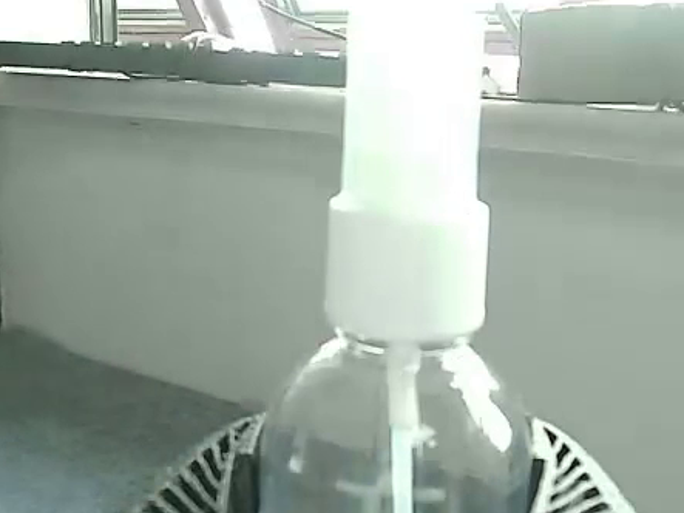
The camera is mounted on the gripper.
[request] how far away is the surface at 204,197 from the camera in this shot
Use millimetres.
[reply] 598
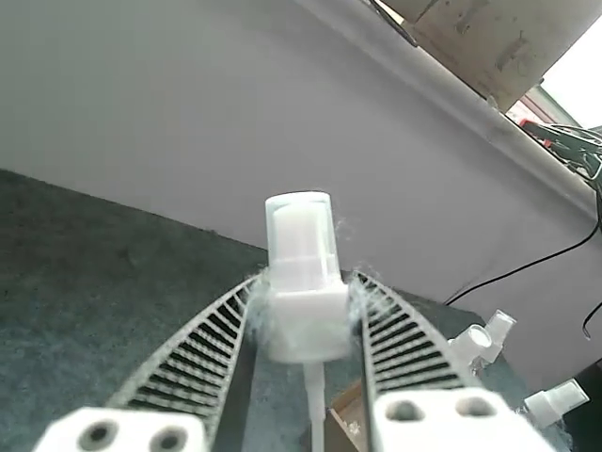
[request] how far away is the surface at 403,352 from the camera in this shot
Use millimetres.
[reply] 91
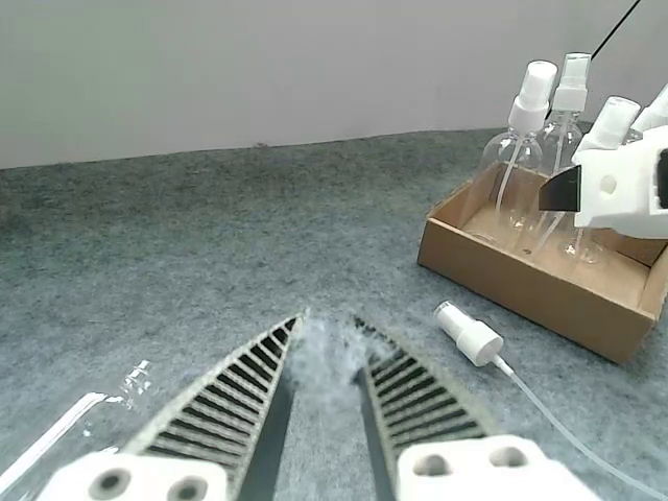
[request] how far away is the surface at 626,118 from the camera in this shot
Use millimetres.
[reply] 266
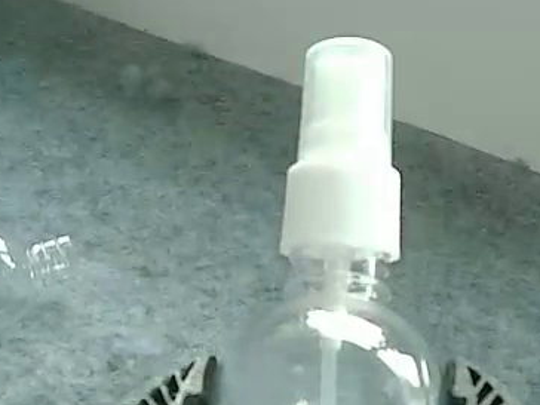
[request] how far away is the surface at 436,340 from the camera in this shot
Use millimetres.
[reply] 297
